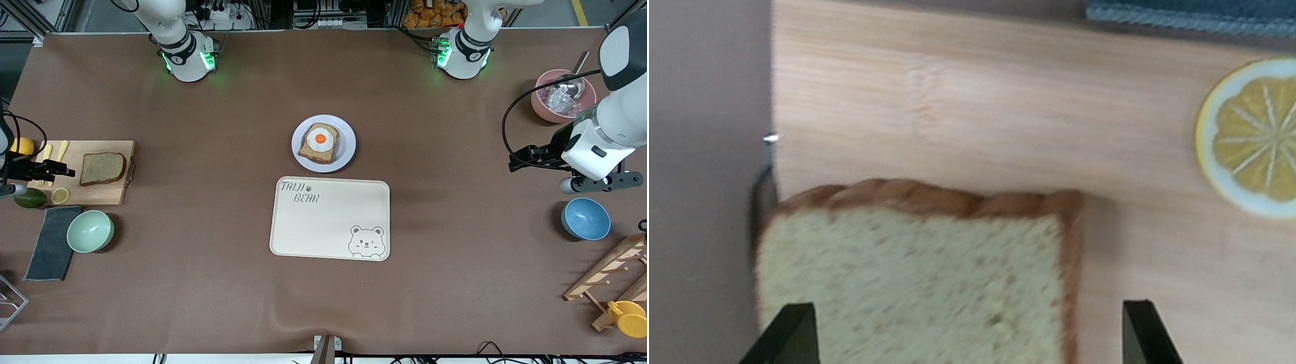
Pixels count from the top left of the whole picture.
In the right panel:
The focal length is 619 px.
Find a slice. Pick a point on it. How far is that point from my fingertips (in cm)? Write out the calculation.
Where the fingertips would meet: pixel (970, 318), depth ≈ 16.4 cm
Slice: pixel (922, 315), depth ≈ 25.5 cm
Ahead = object depth − fingertip depth = 25.5 − 16.4 = 9.1 cm
Right of the fingertips ≈ -2.6 cm
Down from the fingertips ≈ 3.2 cm
Distance = √(ahead² + right² + down²) = √(9.1² + (-2.6)² + 3.2²) = 10.0 cm
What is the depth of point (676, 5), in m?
0.280
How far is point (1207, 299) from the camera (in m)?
0.241
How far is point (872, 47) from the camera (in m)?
0.250
